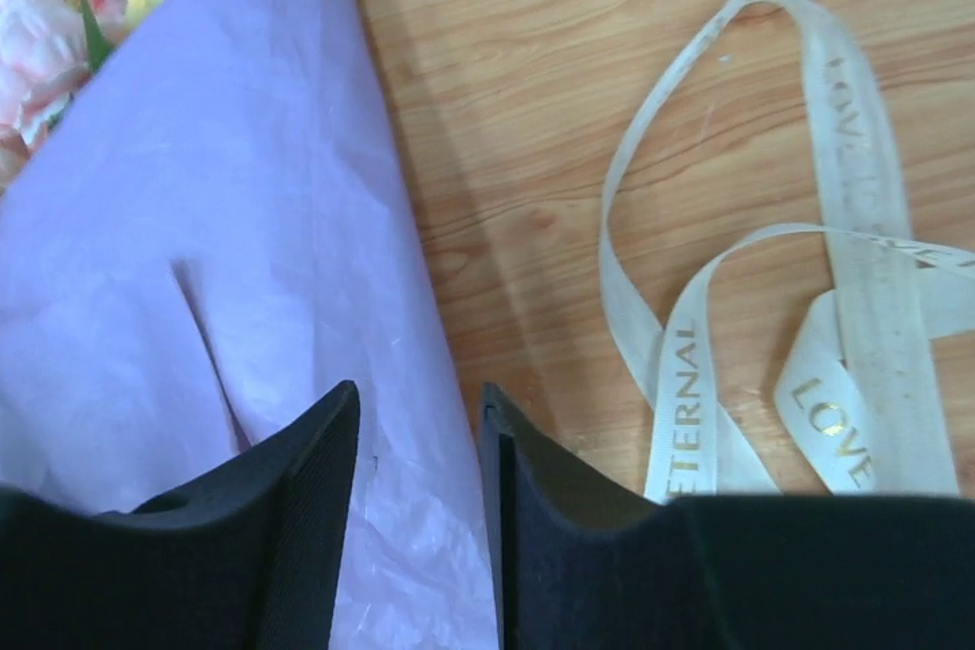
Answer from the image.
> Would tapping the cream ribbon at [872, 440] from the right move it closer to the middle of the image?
Yes.
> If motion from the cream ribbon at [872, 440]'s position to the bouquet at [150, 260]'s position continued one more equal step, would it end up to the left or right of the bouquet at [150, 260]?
Left.
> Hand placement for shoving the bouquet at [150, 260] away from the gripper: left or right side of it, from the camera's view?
Right.
